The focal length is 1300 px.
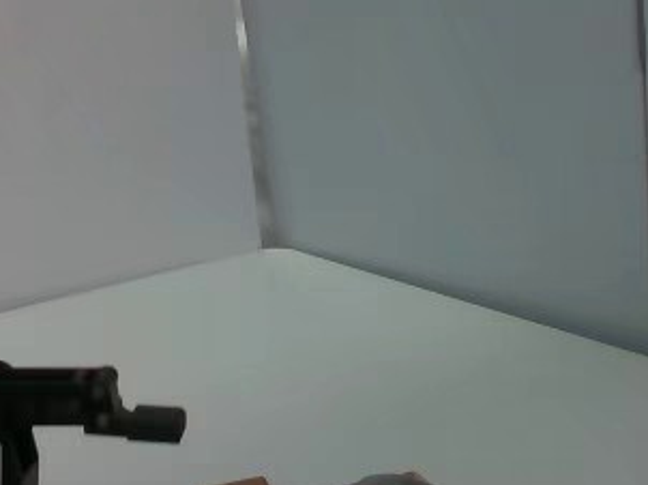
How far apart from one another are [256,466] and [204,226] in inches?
16.38

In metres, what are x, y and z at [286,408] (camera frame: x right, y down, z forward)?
(-0.020, 0.087, 0.677)

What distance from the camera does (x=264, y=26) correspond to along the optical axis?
97.6cm

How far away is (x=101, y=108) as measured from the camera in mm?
943

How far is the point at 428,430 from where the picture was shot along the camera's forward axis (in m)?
0.630

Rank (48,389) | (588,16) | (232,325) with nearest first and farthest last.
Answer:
(48,389) → (588,16) → (232,325)

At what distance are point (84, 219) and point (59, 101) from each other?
0.087 m

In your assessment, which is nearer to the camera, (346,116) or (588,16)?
(588,16)

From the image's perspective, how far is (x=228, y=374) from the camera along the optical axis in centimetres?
74.0

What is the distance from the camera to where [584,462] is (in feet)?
1.882

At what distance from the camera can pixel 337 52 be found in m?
0.898

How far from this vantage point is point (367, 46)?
0.865 m

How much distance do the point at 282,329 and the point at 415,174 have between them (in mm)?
138

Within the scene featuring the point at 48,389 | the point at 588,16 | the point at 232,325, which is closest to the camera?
the point at 48,389

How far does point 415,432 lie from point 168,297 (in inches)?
13.11

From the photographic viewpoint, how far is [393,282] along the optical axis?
0.899 m

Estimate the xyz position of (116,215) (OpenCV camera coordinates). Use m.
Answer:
(-0.151, -0.020, 0.962)

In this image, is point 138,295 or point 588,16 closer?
point 588,16

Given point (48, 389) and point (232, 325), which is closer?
point (48, 389)

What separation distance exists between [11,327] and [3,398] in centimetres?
44.2

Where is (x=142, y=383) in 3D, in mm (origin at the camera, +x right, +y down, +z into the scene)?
(-103, 80, 743)

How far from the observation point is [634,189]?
2.248ft

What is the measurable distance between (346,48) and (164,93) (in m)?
0.156
